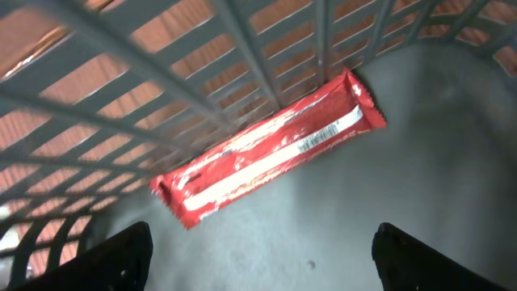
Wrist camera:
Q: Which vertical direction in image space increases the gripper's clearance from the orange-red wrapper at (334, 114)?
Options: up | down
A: down
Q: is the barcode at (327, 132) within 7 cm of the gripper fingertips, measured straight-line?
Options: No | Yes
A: No
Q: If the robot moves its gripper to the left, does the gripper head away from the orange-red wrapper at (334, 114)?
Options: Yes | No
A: Yes
